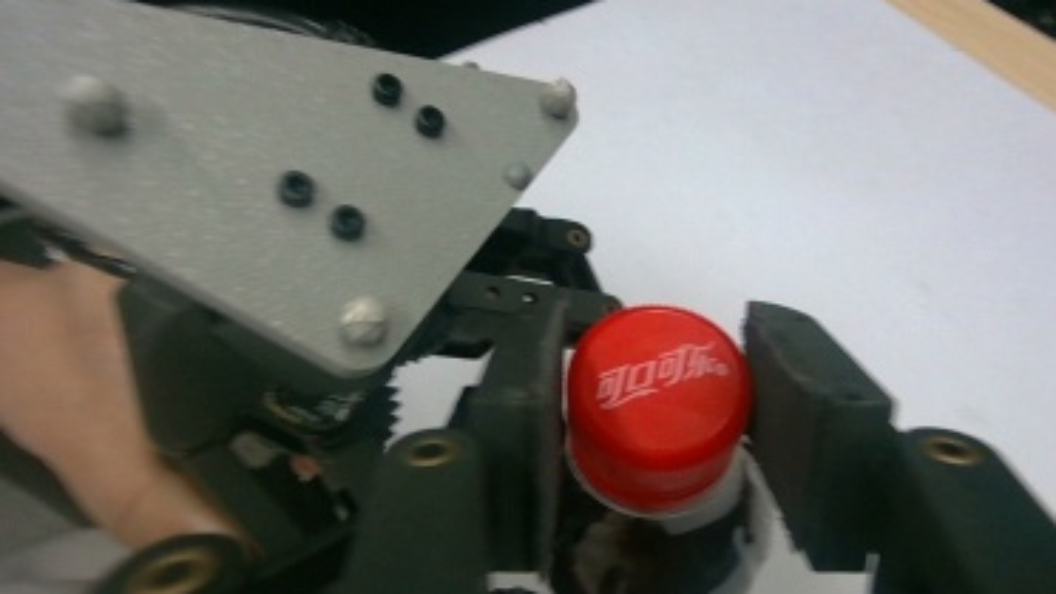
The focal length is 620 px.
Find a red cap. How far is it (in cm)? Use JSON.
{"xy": [657, 387], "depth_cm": 9.4}
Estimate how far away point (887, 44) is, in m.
0.448
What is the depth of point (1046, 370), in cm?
30.8
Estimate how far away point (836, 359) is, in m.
0.087
